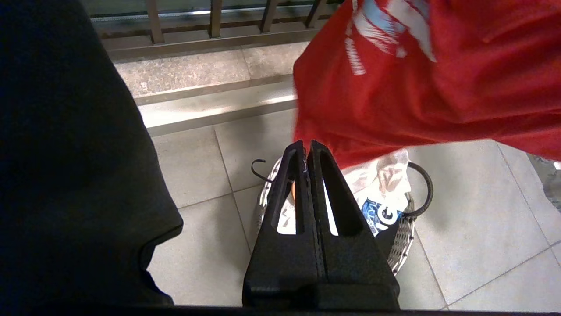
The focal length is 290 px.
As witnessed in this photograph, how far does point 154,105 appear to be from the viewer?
0.69 meters

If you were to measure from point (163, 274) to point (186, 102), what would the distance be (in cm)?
47.7

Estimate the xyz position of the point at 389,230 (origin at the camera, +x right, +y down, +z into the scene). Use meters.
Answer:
(0.259, 0.162, 0.673)

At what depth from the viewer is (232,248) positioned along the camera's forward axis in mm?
878

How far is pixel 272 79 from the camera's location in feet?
2.65

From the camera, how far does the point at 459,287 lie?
114.4 centimetres

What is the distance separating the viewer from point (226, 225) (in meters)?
0.89

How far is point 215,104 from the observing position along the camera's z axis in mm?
736

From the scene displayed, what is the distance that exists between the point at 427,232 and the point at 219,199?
0.84 metres

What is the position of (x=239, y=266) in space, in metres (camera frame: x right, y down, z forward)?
(-0.122, 0.319, 0.869)

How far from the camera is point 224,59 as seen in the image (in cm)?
75.7

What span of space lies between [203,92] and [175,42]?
0.13m

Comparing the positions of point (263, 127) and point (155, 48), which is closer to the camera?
point (155, 48)

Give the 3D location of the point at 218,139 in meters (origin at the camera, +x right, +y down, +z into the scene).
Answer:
(-0.206, -0.073, 0.958)

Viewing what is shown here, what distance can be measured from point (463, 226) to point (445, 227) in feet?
0.31

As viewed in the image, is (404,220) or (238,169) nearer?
(404,220)

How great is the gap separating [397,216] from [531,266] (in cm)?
110.6

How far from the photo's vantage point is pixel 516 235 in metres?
1.28

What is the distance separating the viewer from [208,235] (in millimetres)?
867

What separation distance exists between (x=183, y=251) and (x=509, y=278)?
136.0 cm

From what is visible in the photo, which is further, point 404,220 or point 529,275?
point 529,275
